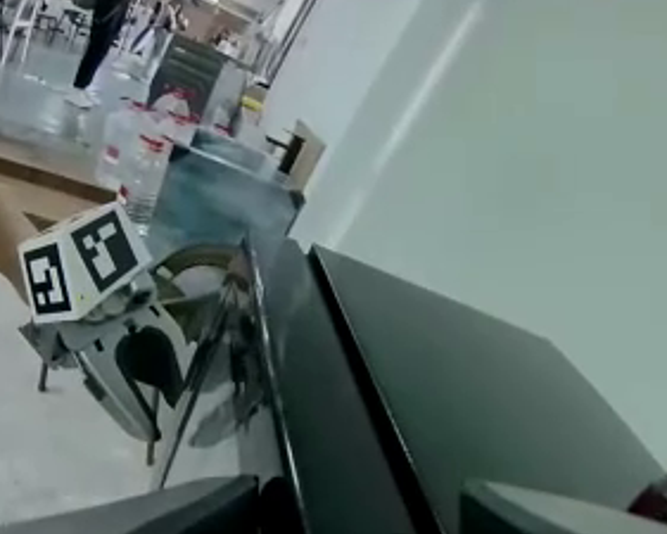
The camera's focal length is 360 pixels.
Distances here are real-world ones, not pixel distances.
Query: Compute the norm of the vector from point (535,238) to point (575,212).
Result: 4.2 inches
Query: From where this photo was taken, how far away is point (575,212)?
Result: 26.3 inches
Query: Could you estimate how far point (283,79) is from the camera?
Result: 113.9 inches
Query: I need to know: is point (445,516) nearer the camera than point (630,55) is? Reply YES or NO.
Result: YES
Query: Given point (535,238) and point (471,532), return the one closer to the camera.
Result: Point (471,532)
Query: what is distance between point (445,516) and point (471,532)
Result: 0.9 inches
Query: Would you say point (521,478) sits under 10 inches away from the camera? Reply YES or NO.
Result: YES
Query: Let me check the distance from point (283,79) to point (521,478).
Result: 128.9 inches
